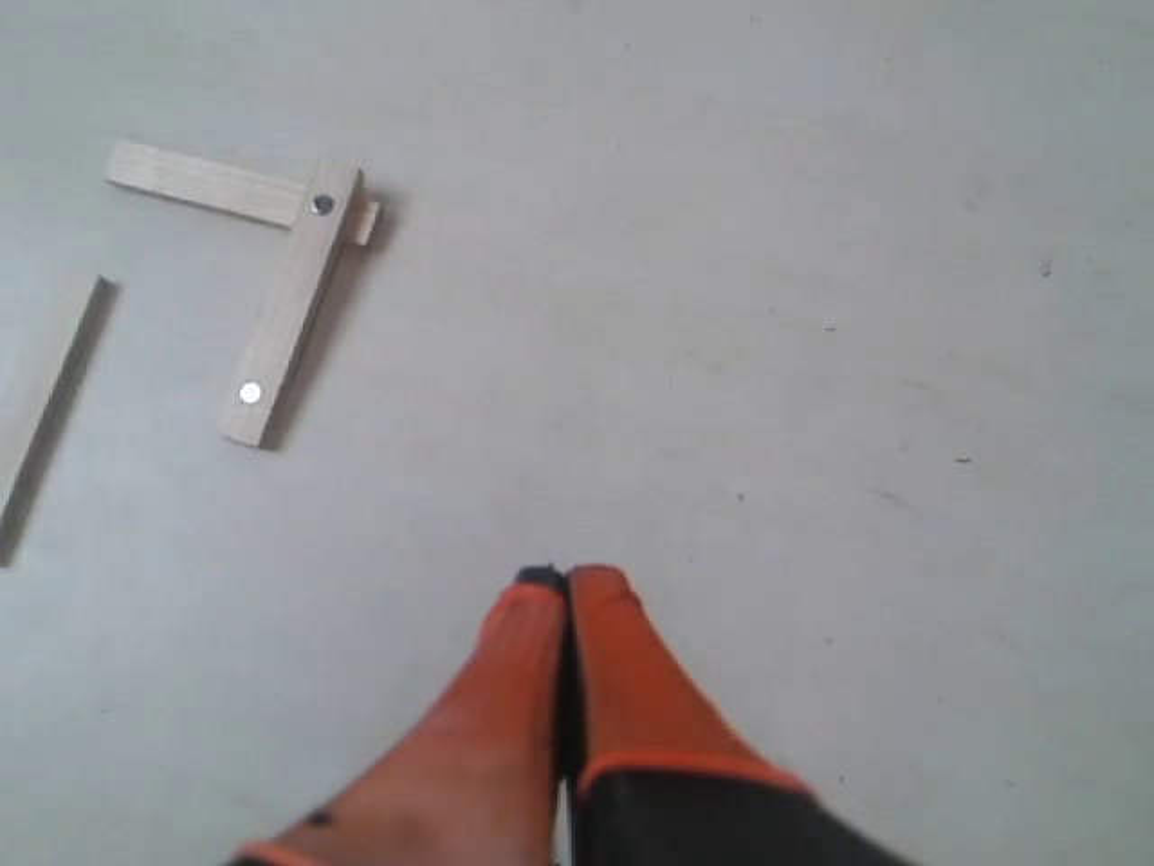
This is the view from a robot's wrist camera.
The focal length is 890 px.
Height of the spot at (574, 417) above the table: 0.00 metres.
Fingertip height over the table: 0.18 metres.
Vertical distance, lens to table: 0.30 metres.
